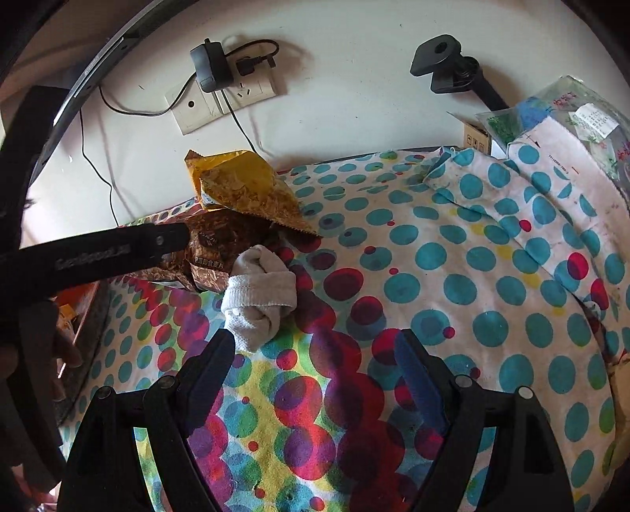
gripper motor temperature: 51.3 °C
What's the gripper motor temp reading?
51.3 °C
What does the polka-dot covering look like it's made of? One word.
Fabric
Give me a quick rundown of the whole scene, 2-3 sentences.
A surface covered in a cloth with teal, magenta and yellow-green dots sits against a pale wall with a socket plate, a black plug and cables. A rolled light grey sock lies near crumpled yellow and brown packets, with a clear plastic bag off to the right. Black gripper fingers show at the bottom, and another dark device with part of a hand is on the left.
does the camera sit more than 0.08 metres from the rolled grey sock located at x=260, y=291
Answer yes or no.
Yes.
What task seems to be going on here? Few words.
Probably picking up the rolled sock
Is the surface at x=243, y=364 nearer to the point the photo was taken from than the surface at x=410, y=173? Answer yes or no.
Yes.
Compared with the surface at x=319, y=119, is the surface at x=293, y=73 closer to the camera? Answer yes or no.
Yes.
